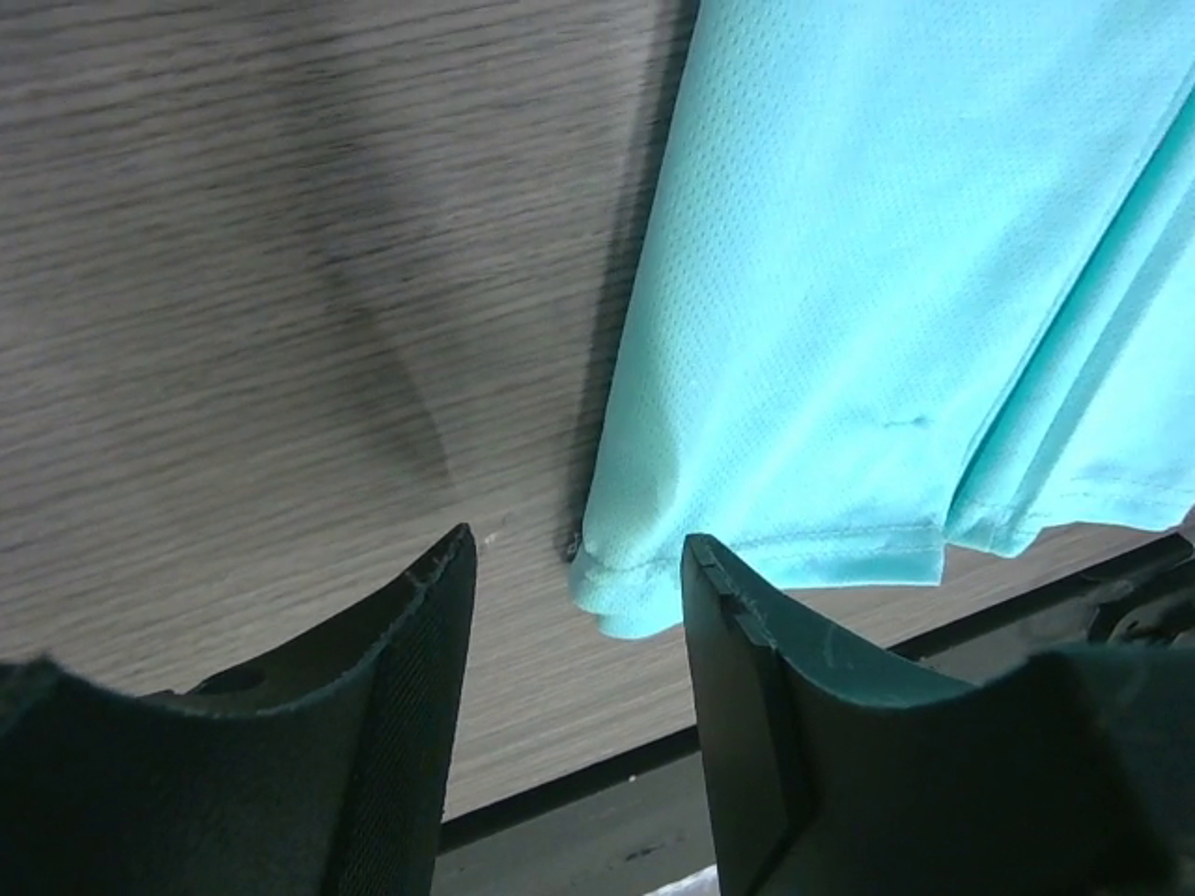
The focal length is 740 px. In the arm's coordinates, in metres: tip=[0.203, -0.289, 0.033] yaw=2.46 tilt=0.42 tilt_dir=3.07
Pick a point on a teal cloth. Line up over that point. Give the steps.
Teal cloth: pixel (910, 331)
Where the gripper would land: (554, 485)
Gap right in the image ~ 0.084 m
Gap up in the image ~ 0.026 m
Image right, in the arm's axes = (cos(yaw), sin(yaw)) = (cos(2.46), sin(2.46)) = (-0.777, 0.630)
Image up, in the arm's axes = (-sin(yaw), cos(yaw)) = (-0.630, -0.777)
Move = gap right * image right + gap up * image up = 0.084 * (-0.777, 0.630) + 0.026 * (-0.630, -0.777) = (-0.082, 0.033) m
New position = tip + move = (0.203, -0.289) + (-0.082, 0.033) = (0.121, -0.256) m
Length of the move = sqrt((-0.082)**2 + 0.033**2) = 0.088 m
Lined up before moving (within 0.02 m)? 0.088 >= 0.02, so no
